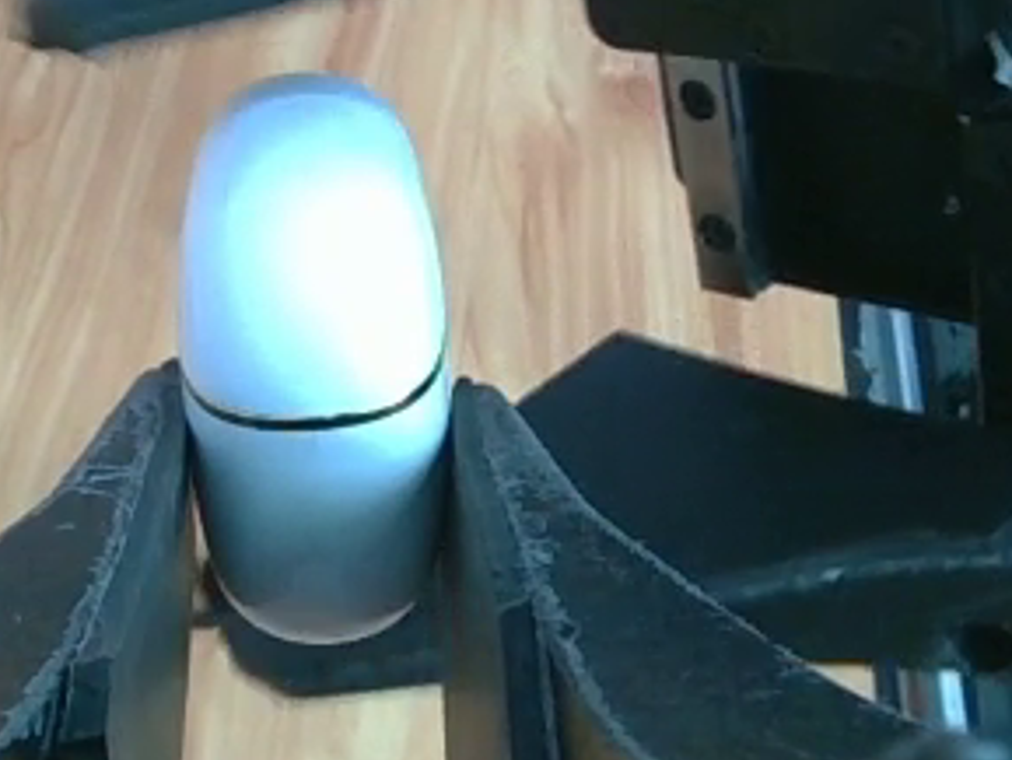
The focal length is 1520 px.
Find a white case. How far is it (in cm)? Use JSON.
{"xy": [313, 250], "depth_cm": 12.1}
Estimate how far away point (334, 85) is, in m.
0.138
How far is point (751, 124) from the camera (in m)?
0.200
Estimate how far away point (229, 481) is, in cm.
12.3
